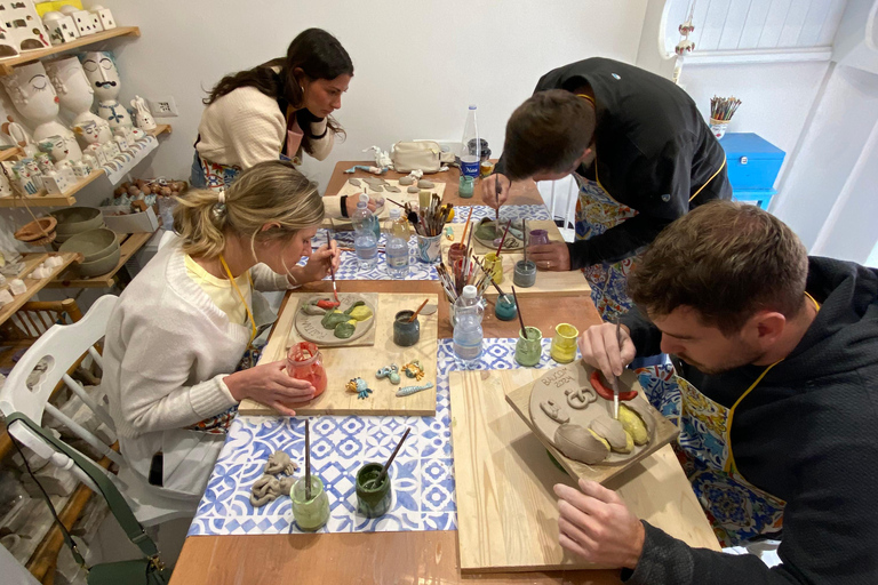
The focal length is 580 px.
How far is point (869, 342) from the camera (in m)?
0.815
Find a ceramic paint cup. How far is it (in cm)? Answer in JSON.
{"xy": [373, 493], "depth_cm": 87.8}
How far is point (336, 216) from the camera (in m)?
1.750
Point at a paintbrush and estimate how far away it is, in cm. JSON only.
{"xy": [616, 377], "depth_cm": 102.5}
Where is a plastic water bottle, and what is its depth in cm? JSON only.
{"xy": [468, 325], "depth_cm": 118.1}
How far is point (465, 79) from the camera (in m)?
2.373
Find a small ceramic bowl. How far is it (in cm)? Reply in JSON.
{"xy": [92, 243], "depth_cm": 197.6}
